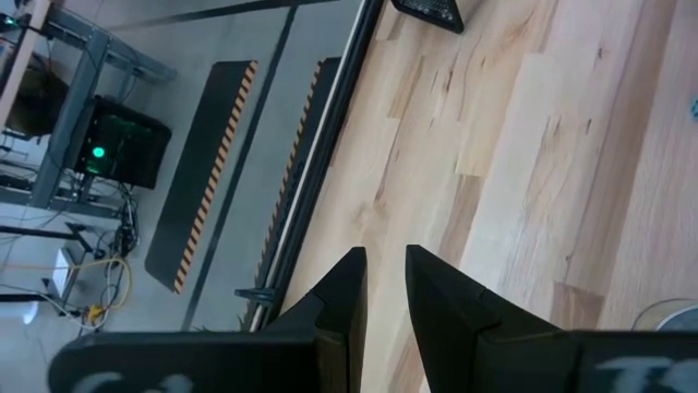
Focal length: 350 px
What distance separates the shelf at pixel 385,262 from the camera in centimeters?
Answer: 44 centimeters from the camera.
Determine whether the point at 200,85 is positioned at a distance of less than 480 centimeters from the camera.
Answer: Yes
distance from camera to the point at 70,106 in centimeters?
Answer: Estimated at 231 centimeters.
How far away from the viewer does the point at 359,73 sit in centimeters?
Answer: The depth is 54 centimeters.
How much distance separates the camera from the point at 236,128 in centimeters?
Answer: 219 centimeters, roughly.
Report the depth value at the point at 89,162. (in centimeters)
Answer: Somewhere near 234 centimeters.
